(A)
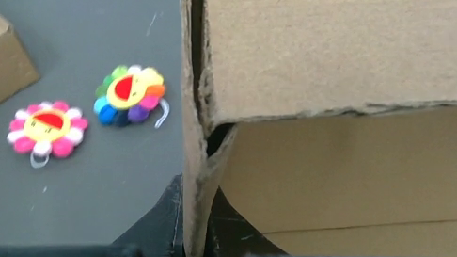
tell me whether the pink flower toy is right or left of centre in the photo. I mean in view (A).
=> Left.
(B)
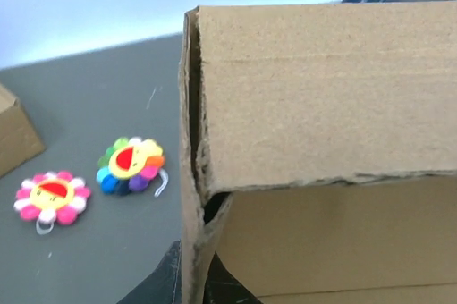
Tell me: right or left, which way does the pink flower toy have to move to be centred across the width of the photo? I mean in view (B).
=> Right.
